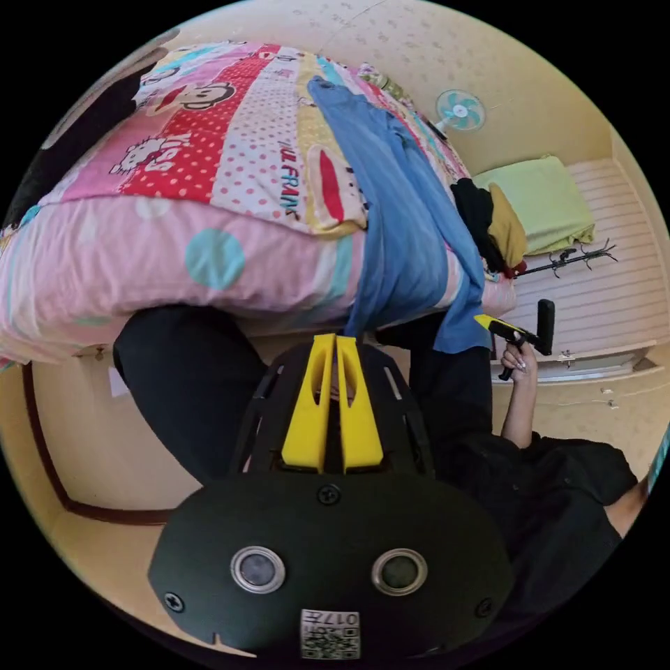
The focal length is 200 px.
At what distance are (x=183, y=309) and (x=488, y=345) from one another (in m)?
0.787

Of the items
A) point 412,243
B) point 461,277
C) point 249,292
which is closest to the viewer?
point 249,292

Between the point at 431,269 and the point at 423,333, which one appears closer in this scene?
the point at 431,269

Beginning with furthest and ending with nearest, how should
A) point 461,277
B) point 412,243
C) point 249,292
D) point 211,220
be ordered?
1. point 461,277
2. point 412,243
3. point 249,292
4. point 211,220

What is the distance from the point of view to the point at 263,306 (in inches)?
11.10

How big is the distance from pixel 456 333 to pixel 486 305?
373 mm

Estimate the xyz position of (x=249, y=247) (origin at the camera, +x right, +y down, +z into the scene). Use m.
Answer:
(-0.108, -0.115, 0.209)

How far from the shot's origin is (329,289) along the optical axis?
0.999 ft

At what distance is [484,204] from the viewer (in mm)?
566

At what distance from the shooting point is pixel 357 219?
271 millimetres

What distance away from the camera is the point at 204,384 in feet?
0.632

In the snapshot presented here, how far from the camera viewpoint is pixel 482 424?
0.403m

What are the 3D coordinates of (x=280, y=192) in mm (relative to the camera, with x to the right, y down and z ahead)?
(-78, -203, 214)

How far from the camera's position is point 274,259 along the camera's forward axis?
23.5cm

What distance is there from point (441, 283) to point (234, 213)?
452 mm

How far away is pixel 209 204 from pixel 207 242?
0.047m

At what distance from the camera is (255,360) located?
275 mm

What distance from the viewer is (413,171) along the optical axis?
442 mm

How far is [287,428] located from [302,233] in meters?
0.248

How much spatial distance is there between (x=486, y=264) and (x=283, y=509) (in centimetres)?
98.6

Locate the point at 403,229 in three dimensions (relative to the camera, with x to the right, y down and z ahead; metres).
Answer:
(0.127, -0.222, 0.339)

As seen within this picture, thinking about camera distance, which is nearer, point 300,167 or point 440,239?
point 300,167

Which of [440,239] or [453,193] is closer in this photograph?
[440,239]
